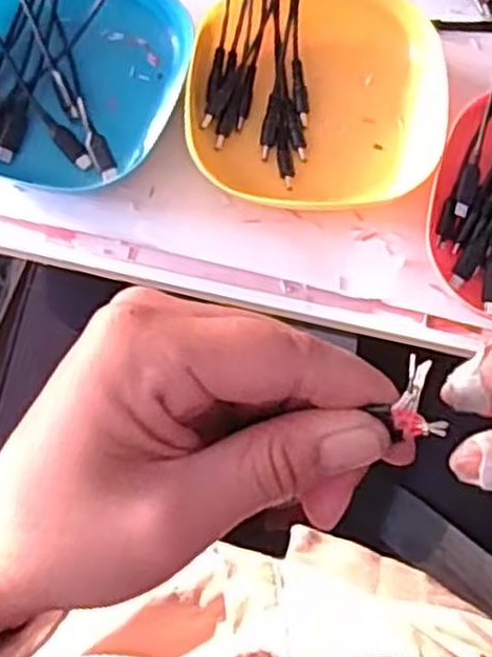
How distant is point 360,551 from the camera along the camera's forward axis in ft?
1.434

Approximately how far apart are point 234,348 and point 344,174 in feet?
0.867

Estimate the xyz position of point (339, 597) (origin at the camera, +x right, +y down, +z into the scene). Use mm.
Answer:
(39, 108, 338)

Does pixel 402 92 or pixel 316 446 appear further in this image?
pixel 402 92

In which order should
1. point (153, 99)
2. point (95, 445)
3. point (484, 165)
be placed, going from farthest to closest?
point (153, 99) > point (484, 165) > point (95, 445)

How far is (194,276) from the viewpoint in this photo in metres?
0.432

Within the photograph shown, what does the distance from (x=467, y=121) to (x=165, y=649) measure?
294 millimetres

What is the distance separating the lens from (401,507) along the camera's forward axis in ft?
1.530

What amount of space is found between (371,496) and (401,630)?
6.17 inches

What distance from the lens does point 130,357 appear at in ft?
0.648

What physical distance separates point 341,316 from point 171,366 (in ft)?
0.763

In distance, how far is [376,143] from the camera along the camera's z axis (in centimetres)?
44.9

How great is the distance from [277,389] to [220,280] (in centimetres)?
23.1

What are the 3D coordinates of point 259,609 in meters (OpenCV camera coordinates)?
(0.006, 0.110, 0.333)

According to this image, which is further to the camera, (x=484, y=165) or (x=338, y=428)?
(x=484, y=165)

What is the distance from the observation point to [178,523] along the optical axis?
0.667 ft

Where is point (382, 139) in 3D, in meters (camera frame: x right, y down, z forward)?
(0.078, -0.108, 0.450)

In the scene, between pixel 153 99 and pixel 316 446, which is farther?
pixel 153 99

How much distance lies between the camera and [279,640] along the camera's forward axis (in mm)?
323

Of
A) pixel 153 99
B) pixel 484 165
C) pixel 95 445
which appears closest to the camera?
pixel 95 445

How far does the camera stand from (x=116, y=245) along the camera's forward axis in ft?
1.452

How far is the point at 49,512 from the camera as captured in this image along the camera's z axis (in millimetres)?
206

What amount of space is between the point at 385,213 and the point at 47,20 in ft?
0.741
